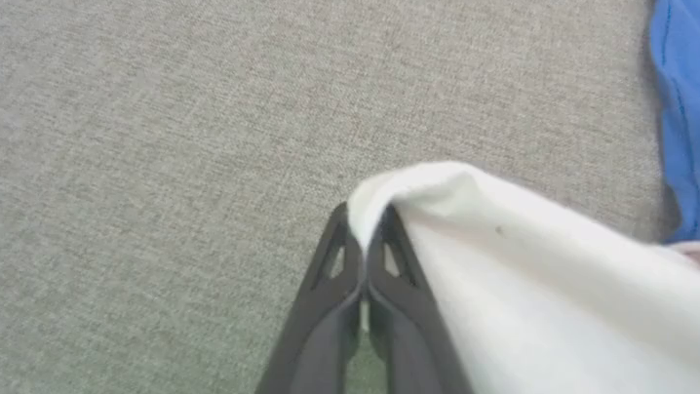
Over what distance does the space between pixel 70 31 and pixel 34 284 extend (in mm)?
93

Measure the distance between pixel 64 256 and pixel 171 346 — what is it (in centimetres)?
3.8

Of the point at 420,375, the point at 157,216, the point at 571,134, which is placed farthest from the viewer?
the point at 571,134

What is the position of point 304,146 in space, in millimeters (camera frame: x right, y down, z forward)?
(-14, -15, 142)

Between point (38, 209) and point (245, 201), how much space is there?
0.183 ft

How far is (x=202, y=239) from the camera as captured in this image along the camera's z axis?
4.96 inches

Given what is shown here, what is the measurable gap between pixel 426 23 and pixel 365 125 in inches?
2.12

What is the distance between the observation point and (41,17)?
164mm

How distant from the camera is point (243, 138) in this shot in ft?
0.468

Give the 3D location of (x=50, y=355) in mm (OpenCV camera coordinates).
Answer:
(-70, 37, 110)

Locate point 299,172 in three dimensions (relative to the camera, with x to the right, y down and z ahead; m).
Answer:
(-0.015, -0.007, 0.138)

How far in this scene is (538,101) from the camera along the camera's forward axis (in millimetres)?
156

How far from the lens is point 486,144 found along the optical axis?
146 millimetres

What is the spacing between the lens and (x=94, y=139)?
0.455ft

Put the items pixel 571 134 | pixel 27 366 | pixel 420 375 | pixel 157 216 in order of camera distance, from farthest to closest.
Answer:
1. pixel 571 134
2. pixel 157 216
3. pixel 27 366
4. pixel 420 375

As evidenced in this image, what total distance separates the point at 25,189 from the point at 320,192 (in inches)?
3.23

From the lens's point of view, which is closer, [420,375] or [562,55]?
[420,375]

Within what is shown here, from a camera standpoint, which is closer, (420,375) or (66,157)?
(420,375)

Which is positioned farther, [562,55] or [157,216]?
[562,55]

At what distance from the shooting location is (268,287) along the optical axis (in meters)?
0.121

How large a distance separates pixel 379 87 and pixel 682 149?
9.6 centimetres

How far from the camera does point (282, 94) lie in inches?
5.99

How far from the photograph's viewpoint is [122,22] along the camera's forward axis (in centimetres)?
16.5
